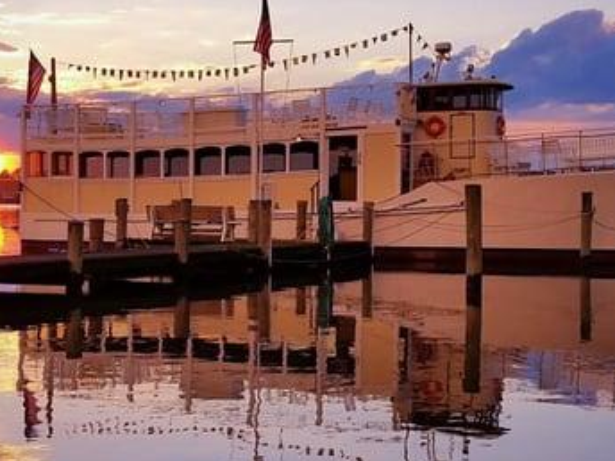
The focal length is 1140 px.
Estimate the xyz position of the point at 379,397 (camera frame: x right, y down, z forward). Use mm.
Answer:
(783, 1809, 12436)

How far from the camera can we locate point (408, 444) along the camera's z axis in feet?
32.9

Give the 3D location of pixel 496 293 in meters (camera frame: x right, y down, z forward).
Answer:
(4.37, 1.47, 26.59)

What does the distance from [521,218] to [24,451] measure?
89.2 feet

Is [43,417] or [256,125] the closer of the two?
[43,417]

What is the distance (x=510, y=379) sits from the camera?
1379 centimetres

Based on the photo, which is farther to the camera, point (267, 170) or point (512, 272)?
point (267, 170)

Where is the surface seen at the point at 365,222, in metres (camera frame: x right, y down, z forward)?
(1.86, -0.26, 36.72)

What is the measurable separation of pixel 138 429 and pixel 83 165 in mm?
35890

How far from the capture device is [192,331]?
738 inches

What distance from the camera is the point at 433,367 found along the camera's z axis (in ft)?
48.3

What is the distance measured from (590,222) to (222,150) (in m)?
14.0

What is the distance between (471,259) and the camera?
26211 millimetres

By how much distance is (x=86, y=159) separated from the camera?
45371mm

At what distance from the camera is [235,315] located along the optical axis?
21.5 metres

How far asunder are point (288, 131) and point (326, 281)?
33.1ft

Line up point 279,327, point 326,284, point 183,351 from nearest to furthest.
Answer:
point 183,351
point 279,327
point 326,284

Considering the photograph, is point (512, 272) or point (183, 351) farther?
point (512, 272)

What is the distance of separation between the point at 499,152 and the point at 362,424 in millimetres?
26513

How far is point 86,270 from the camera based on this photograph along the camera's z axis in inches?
947

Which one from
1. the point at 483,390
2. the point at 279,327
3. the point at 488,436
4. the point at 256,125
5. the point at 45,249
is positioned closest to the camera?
the point at 488,436

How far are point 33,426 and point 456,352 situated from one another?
23.7 feet

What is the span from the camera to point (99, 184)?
4421 cm
